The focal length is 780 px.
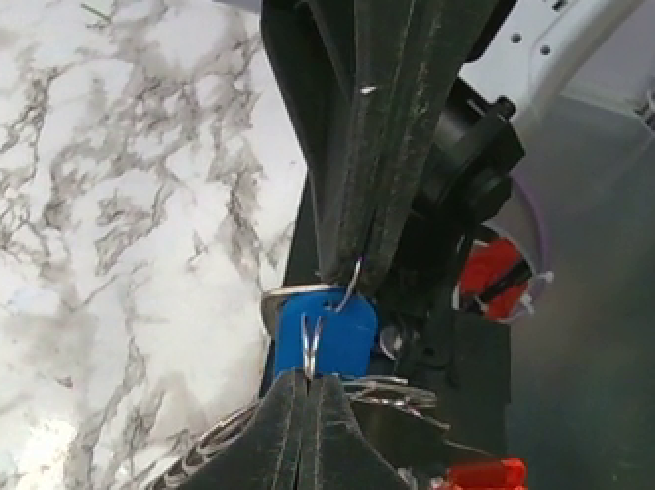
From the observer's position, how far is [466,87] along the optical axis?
0.453 m

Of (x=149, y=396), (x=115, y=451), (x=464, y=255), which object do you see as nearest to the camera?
(x=115, y=451)

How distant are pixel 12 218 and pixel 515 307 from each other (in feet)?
1.146

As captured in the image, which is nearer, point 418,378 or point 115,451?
point 115,451

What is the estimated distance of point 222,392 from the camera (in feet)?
1.503

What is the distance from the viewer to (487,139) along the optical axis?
44.0 cm

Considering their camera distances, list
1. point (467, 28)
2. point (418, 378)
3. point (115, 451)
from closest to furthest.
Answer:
point (467, 28), point (115, 451), point (418, 378)

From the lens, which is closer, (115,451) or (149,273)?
(115,451)

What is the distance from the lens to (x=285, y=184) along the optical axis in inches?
23.11

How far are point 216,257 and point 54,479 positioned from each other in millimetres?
182

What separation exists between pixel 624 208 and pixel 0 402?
0.517 metres

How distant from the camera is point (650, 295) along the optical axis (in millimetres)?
607

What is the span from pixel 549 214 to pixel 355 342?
0.510 metres

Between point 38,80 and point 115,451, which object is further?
point 38,80

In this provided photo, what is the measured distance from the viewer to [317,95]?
18.3 centimetres

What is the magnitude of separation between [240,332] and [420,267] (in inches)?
5.32

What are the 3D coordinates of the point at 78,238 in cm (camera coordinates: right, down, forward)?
(-16.1, -0.4, 50.5)

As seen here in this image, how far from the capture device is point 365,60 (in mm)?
147

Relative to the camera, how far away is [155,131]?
588mm

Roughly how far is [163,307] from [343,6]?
13.63 inches

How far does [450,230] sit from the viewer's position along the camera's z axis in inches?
19.96

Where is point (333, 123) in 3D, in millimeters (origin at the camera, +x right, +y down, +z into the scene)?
(1, -26, 171)

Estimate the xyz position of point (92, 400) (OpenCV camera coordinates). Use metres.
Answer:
(-0.132, 0.088, 0.433)
